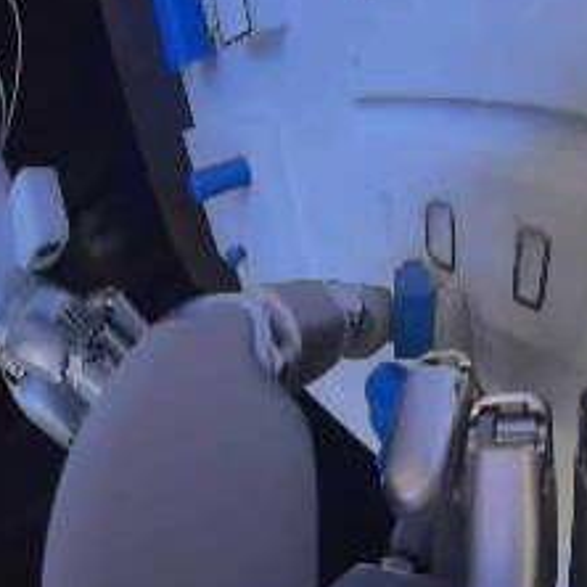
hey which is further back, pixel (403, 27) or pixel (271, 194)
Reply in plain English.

Pixel (271, 194) sits farther back.

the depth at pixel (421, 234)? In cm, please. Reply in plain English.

Roughly 14.2 centimetres from the viewpoint.

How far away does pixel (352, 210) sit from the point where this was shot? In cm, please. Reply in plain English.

Around 17.6 centimetres.

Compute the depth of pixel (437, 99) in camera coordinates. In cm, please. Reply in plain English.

Pixel (437, 99) sits about 11.2 centimetres away.

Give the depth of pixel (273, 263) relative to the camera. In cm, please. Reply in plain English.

Looks like 28.4 centimetres.

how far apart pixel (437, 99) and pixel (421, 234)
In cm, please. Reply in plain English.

4.7 centimetres

